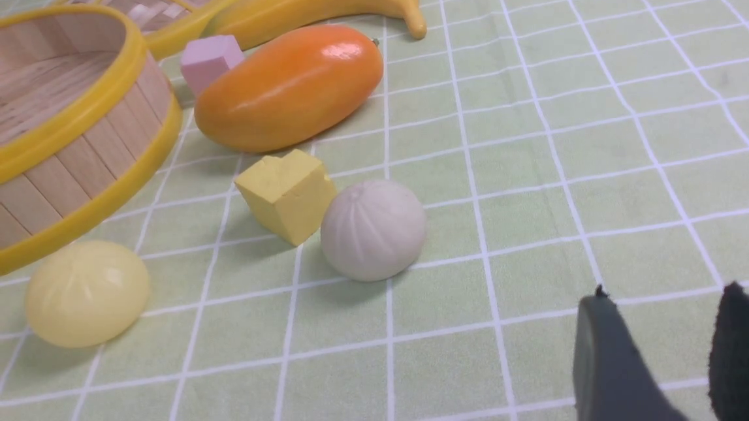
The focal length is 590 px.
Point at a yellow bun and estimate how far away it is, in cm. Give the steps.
Pixel: (88, 289)
Endpoints: (82, 241), (91, 345)
Size in pixels = sqrt((91 - 82)^2 + (345 - 241)^2) = 104 px
True size: about 5.1 cm
Distance = focal length * true size / size in pixels = 590 * 5.1 / 104 = 28.9 cm
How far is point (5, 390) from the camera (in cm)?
28.6
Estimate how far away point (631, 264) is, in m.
0.271
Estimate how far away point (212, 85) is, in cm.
37.2
